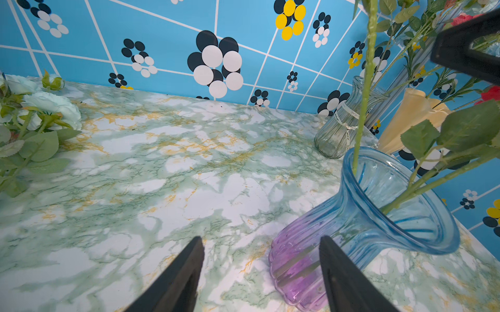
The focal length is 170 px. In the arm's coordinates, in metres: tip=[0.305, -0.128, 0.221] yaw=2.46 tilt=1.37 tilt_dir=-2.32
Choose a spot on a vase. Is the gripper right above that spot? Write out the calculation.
Vase: pixel (419, 226)
Where the gripper would land: below the image
Error right in the image ~ 0.160 m
Error up in the image ~ 0.039 m
Image right, in the arm's axes = (cos(yaw), sin(yaw)) = (cos(2.46), sin(2.46)) = (-0.777, 0.630)
Image up, in the arm's axes = (-sin(yaw), cos(yaw)) = (-0.630, -0.777)
Move = error right * image right + error up * image up = 0.160 * (-0.777, 0.630) + 0.039 * (-0.630, -0.777) = (-0.149, 0.070) m
Goal = tip + move = (0.305, -0.128) + (-0.149, 0.070) = (0.156, -0.058) m
Length of the move = sqrt((-0.149)**2 + 0.070**2) = 0.165 m
Lined up (within 0.02 m)? 0.165 >= 0.02, so no
